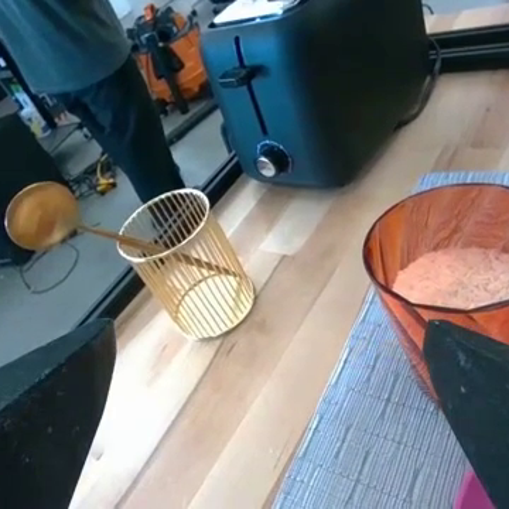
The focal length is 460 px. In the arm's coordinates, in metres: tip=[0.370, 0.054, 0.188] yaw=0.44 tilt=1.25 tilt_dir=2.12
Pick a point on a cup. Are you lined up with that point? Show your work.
Cup: pixel (468, 276)
Where the gripper would land if it went straight down: below the image
Error right in the image ≈ 0.085 m
Error up in the image ≈ 0.111 m
Image right, in the arm's axes = (cos(yaw), sin(yaw)) = (cos(0.44), sin(0.44)) = (0.905, 0.426)
Image up, in the arm's axes = (-sin(yaw), cos(yaw)) = (-0.426, 0.905)
Move = error right × image right + error up × image up = 0.085 × (0.905, 0.426) + 0.111 × (-0.426, 0.905) = (0.030, 0.137) m
New position = tip + move = (0.370, 0.054) + (0.030, 0.137) = (0.400, 0.191) m
Distance to move = √(0.030² + 0.137²) = 0.140 m
Lined up (within 0.02 m)? 0.140 ≥ 0.02, so no
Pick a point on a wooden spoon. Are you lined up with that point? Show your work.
Wooden spoon: pixel (43, 214)
Where the gripper would land if it went straight down: below the image
Error right in the image ≈ -0.157 m
Error up in the image ≈ 0.183 m
Image right, in the arm's axes = (cos(yaw), sin(yaw)) = (cos(0.44), sin(0.44)) = (0.905, 0.426)
Image up, in the arm's axes = (-sin(yaw), cos(yaw)) = (-0.426, 0.905)
Move = error right × image right + error up × image up = -0.157 × (0.905, 0.426) + 0.183 × (-0.426, 0.905) = (-0.220, 0.099) m
New position = tip + move = (0.370, 0.054) + (-0.220, 0.099) = (0.150, 0.153) m
Distance to move = √((-0.220)² + 0.099²) = 0.241 m
Lined up (within 0.02 m)? 0.241 ≥ 0.02, so no
